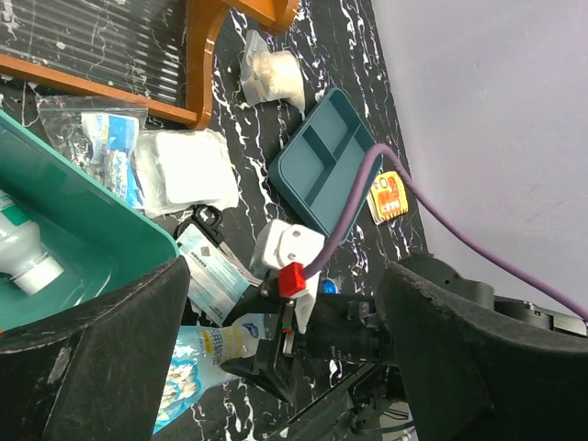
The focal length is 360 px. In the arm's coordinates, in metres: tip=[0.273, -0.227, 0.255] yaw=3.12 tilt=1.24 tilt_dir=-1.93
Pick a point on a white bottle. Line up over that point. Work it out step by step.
White bottle: at (31, 266)
Spot straight below the gripper: (100, 287)
Gap right in the image ≈ -0.058 m
Gap up in the image ≈ 0.011 m
Image right, in the arm's axes = (cos(yaw), sin(yaw)) = (cos(3.12), sin(3.12)) = (-1.000, 0.022)
Image up, in the arm's axes = (-sin(yaw), cos(yaw)) = (-0.022, -1.000)
Move = gap right · image right + gap up · image up = -0.058 · (-1.000, 0.022) + 0.011 · (-0.022, -1.000) = (0.058, -0.012) m
Goal = tip + move = (0.273, -0.227) + (0.058, -0.012) = (0.331, -0.239) m
Length of the move = √(0.058² + (-0.012)²) = 0.059 m
Already lined up (within 0.02 m)? 0.059 ≥ 0.02, so no
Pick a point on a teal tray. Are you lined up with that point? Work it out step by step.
Teal tray: at (313, 172)
Spot straight below the gripper: (100, 287)
Gap right in the image ≈ 0.270 m
Gap up in the image ≈ 0.180 m
Image right, in the arm's axes = (cos(yaw), sin(yaw)) = (cos(3.12), sin(3.12)) = (-1.000, 0.022)
Image up, in the arm's axes = (-sin(yaw), cos(yaw)) = (-0.022, -1.000)
Move = gap right · image right + gap up · image up = 0.270 · (-1.000, 0.022) + 0.180 · (-0.022, -1.000) = (-0.274, -0.174) m
Goal = tip + move = (0.273, -0.227) + (-0.274, -0.174) = (-0.001, -0.401) m
Length of the move = √((-0.274)² + (-0.174)²) = 0.325 m
Lined up (within 0.02 m)? 0.325 ≥ 0.02, so no
